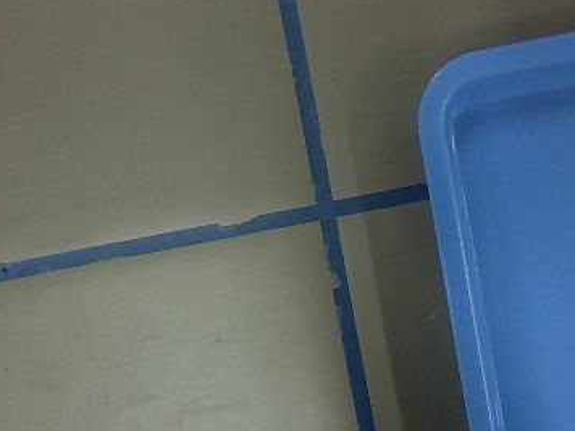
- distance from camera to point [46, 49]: 445mm
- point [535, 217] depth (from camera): 438mm
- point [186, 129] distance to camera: 444mm
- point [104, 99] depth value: 445mm
